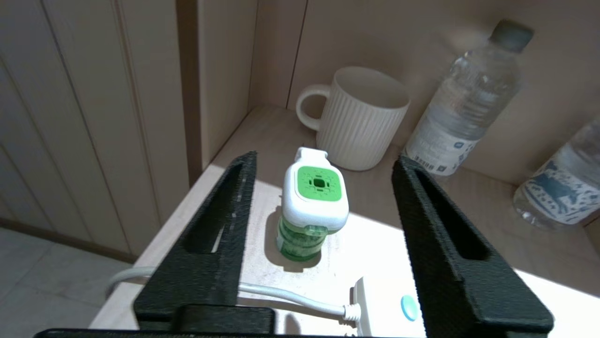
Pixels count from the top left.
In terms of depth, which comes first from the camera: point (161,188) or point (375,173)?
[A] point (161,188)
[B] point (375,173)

[B]

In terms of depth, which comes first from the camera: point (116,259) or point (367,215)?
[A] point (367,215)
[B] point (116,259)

[A]

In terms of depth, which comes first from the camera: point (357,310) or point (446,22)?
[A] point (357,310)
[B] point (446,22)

[A]

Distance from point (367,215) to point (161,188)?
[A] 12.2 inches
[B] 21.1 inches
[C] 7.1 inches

[B]

